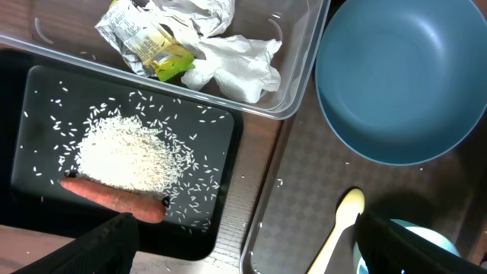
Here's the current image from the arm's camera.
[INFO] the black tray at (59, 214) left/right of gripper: left
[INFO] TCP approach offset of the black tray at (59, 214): 16.1 centimeters
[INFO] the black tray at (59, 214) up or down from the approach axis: down
